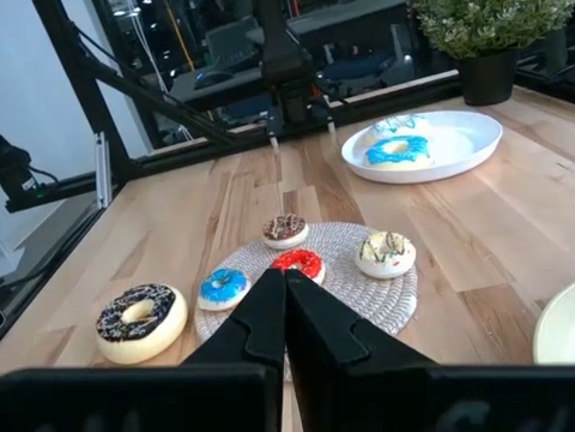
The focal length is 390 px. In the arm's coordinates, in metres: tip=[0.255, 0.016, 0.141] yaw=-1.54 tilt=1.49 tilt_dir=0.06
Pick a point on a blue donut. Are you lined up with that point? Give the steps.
Blue donut: at (377, 154)
Going straight down, the gripper lands: below the image
Offset right in the image: about 0.119 m
Offset up in the image: about 0.376 m
Image right, in the arm's axes = (cos(yaw), sin(yaw)) = (cos(-1.54), sin(-1.54)) = (0.031, -1.000)
Image up, in the arm's axes = (-sin(yaw), cos(yaw)) = (1.000, 0.031)
Move = offset right * image right + offset up * image up = 0.119 * (0.031, -1.000) + 0.376 * (1.000, 0.031) = (0.380, -0.107) m
Goal = tip + move = (0.255, 0.016) + (0.380, -0.107) = (0.635, -0.091) m
Distance to move = sqrt(0.380^2 + (-0.107)^2) = 0.395 m
Lined up (within 0.02 m)? 0.395 >= 0.02, so no
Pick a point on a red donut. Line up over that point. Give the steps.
Red donut: at (303, 259)
Going straight down, the gripper lands: below the image
Offset right in the image: about 0.000 m
Offset up in the image: about 0.197 m
Image right, in the arm's axes = (cos(yaw), sin(yaw)) = (cos(-1.54), sin(-1.54)) = (0.031, -1.000)
Image up, in the arm's axes = (-sin(yaw), cos(yaw)) = (1.000, 0.031)
Move = offset right * image right + offset up * image up = 0.000 * (0.031, -1.000) + 0.197 * (1.000, 0.031) = (0.197, 0.006) m
Goal = tip + move = (0.255, 0.016) + (0.197, 0.006) = (0.452, 0.022) m
Distance to move = sqrt(0.197^2 + 0.006^2) = 0.197 m
Lined up before moving (within 0.02 m)? 0.197 >= 0.02, so no
